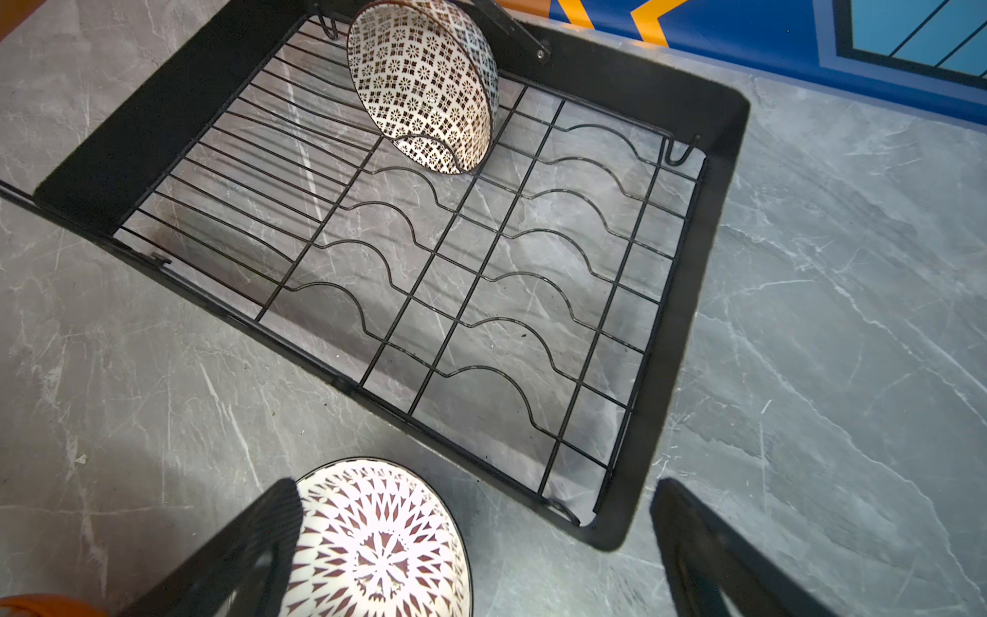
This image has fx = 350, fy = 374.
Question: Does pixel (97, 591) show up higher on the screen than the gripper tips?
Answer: no

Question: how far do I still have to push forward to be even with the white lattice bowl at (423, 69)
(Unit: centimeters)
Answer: roughly 25.9 centimeters

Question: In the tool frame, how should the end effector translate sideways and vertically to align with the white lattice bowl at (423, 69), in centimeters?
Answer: left by 4.2 centimeters, then up by 11.6 centimeters

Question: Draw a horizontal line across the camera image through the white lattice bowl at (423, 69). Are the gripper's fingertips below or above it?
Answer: below

